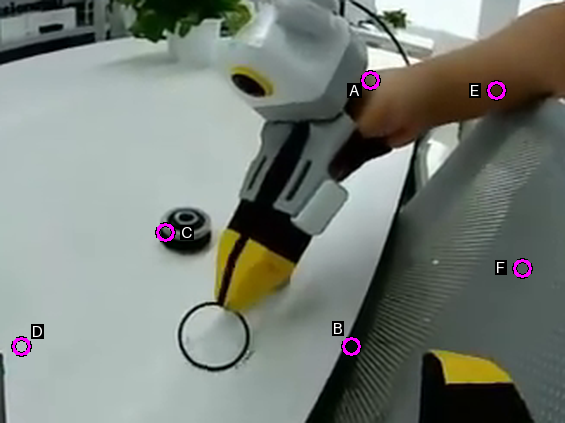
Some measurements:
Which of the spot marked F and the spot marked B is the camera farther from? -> spot marked B
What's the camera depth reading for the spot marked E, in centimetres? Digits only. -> 25.2
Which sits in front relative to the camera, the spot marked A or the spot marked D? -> spot marked D
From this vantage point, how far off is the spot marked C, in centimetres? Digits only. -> 28.0
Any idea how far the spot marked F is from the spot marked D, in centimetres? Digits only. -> 31.3
